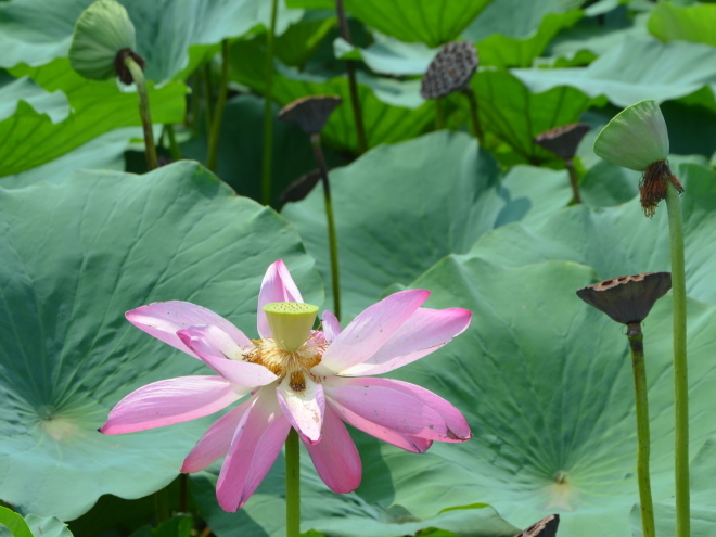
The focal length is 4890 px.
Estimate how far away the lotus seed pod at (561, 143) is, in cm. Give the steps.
Endpoints: (537, 134), (573, 156)
Actual size ≈ 3.8 cm
Size in the image = √((573 − 537)² + (156 − 134)²) = 42 px
Distance from the camera = focal length × actual size / size in the image = 4890 × 3.8 / 42 = 442.4 cm
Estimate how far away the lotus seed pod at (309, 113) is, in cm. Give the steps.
Endpoints: (278, 113), (332, 112)
Actual size ≈ 4.8 cm
Size in the image = √((332 − 278)² + (113 − 112)²) = 54 px
Distance from the camera = focal length × actual size / size in the image = 4890 × 4.8 / 54 = 434.7 cm
